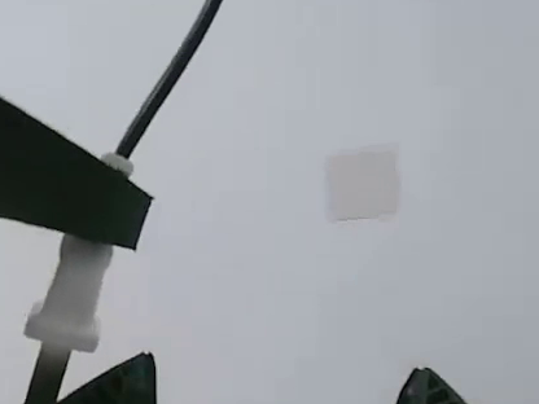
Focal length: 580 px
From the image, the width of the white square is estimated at 5.2cm.
